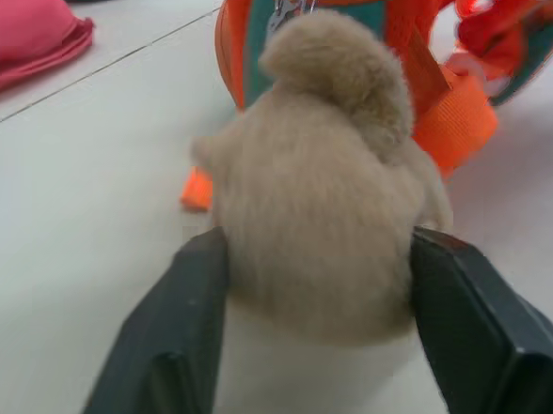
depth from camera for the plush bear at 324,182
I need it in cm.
8.3 cm
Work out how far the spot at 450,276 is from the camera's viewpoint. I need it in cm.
7.1 cm
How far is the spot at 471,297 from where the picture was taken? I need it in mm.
65 mm
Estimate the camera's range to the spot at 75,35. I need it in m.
0.298 m
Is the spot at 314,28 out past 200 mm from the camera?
No
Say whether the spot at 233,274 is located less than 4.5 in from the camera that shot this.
Yes
